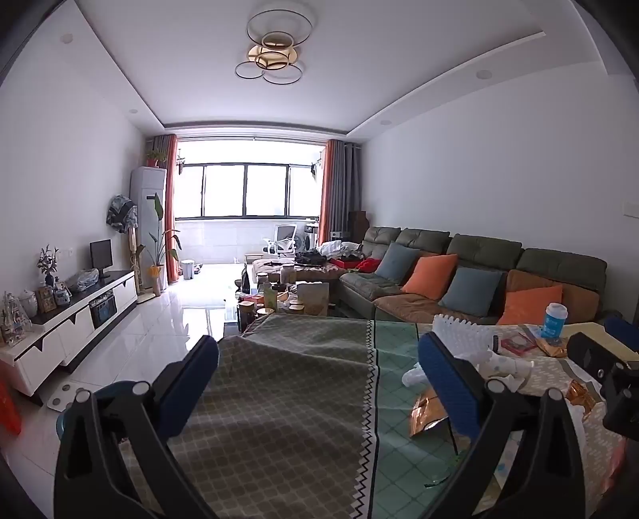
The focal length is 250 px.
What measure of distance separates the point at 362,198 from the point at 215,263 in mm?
3024

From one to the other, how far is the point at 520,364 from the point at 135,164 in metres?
4.077

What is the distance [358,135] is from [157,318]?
367.7cm

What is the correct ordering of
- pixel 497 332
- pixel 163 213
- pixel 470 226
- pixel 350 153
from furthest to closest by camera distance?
1. pixel 350 153
2. pixel 163 213
3. pixel 470 226
4. pixel 497 332

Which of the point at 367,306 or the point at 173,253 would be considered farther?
the point at 173,253

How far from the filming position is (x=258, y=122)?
10.039ft

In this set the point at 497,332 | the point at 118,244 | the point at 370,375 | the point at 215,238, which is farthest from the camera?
the point at 215,238

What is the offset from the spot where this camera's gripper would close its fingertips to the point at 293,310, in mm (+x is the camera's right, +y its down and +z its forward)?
(-122, 168, 977)

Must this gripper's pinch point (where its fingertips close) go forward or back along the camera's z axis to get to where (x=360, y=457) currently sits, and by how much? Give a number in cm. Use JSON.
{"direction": "forward", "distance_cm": 4.3}

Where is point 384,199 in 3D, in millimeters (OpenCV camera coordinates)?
(895, -922, 3297)

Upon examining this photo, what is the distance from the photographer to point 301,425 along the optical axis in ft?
0.679

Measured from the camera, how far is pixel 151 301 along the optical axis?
246.2 centimetres

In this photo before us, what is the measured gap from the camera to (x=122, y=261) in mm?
2334

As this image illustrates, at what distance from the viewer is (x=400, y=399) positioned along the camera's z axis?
26.2 cm

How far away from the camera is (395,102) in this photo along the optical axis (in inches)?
88.79

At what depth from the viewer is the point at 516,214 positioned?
141.4 centimetres

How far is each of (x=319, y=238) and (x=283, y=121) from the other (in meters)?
1.915

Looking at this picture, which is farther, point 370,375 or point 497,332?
point 497,332

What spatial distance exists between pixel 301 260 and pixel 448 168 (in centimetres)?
196.7

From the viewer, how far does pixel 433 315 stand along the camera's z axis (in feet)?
4.647

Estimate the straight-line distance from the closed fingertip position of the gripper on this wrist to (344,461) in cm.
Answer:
14.9

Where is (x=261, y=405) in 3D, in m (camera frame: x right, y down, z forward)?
(-0.065, 0.155, 0.236)

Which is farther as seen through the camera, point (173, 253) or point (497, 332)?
point (173, 253)

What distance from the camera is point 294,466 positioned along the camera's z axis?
16.1 cm

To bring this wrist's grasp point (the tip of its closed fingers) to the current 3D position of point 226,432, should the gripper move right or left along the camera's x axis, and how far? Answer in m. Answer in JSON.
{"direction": "left", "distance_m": 0.090}

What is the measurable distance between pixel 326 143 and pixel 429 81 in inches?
87.09

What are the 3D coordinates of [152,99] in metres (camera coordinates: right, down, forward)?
(-1.927, -1.900, 1.825)
